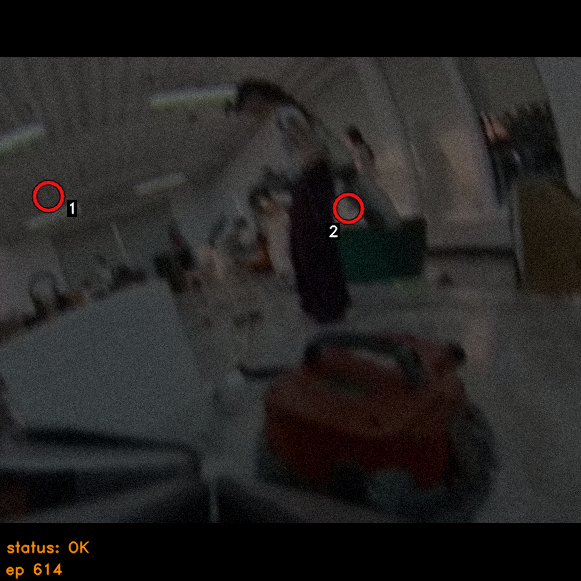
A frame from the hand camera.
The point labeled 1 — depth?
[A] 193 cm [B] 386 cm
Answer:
B
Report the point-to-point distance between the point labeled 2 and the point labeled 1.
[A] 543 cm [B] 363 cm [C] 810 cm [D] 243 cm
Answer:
A
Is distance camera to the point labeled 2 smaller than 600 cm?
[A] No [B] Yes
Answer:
B
